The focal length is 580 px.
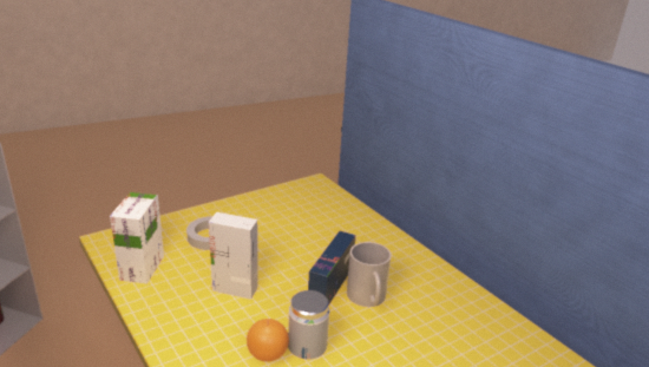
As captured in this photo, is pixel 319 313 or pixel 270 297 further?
pixel 270 297

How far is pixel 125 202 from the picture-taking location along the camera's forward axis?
1194 mm

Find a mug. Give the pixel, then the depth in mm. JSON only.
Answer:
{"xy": [368, 276], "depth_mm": 1154}

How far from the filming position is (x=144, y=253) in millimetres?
1183

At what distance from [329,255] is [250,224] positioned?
0.594ft

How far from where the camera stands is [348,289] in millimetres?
1203

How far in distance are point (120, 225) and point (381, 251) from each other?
53.7 centimetres

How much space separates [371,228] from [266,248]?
279 millimetres

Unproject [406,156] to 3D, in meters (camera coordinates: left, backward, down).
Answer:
(-0.211, -1.500, -0.069)

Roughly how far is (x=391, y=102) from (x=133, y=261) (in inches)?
29.43

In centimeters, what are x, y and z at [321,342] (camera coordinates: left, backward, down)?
(0.5, -103.5, 28.7)

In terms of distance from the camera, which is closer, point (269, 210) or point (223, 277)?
point (223, 277)

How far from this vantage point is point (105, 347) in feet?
6.249

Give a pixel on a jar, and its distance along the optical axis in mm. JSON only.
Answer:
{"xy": [308, 325], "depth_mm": 1003}

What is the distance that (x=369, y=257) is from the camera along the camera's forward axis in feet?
4.033

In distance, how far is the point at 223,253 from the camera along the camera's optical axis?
115.2 cm

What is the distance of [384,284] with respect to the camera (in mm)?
1180

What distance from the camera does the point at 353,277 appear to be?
1.175m

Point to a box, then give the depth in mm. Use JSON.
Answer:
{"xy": [332, 266], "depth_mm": 1157}
